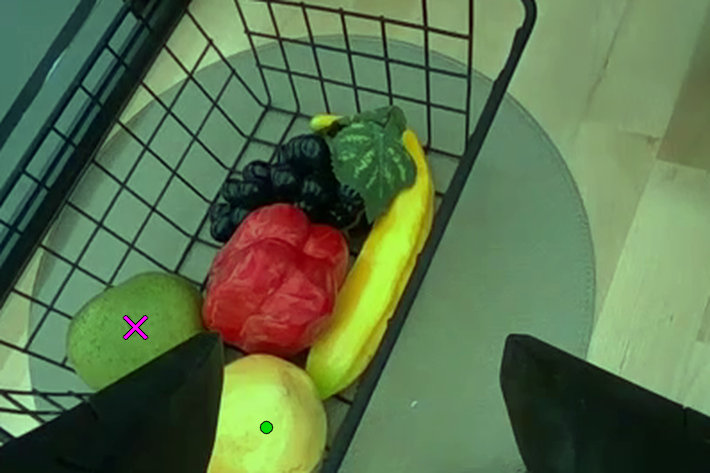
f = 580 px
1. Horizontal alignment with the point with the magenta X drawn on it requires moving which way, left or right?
left
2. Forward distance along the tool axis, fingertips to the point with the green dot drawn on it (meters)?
0.126
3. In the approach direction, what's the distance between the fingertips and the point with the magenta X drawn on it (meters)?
0.185
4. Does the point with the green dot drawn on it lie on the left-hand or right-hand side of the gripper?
left
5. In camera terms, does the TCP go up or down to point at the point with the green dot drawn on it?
down
